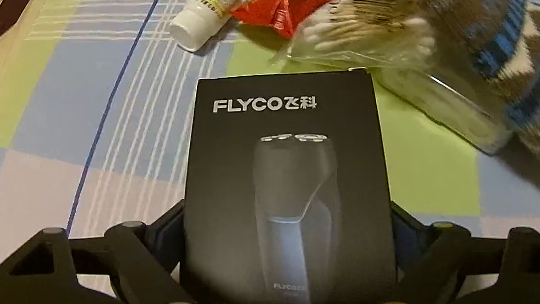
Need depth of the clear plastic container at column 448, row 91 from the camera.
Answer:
about 6.8 inches
